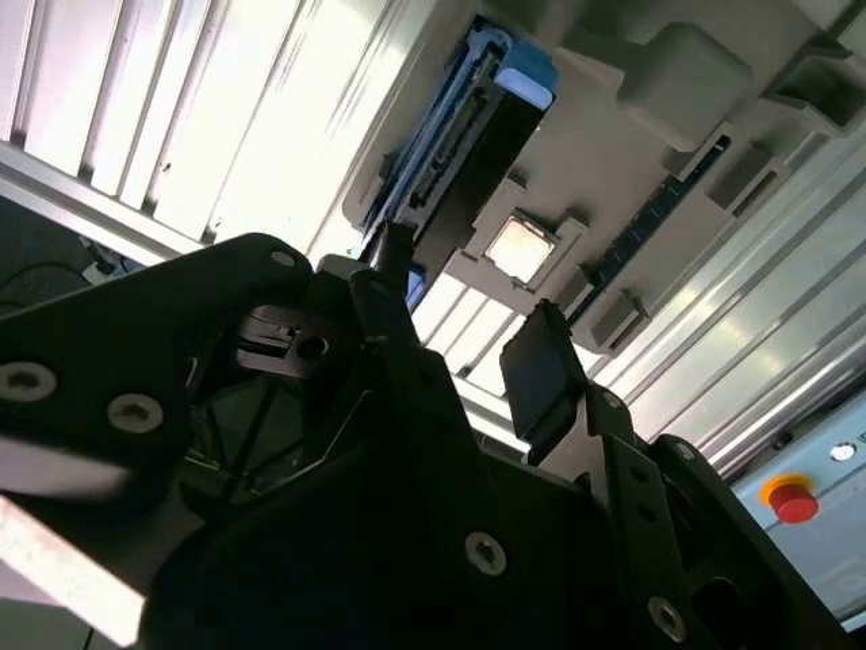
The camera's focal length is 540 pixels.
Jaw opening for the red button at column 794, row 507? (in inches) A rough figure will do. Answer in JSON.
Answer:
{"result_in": 1}
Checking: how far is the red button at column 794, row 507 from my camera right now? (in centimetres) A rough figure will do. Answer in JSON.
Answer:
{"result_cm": 39}
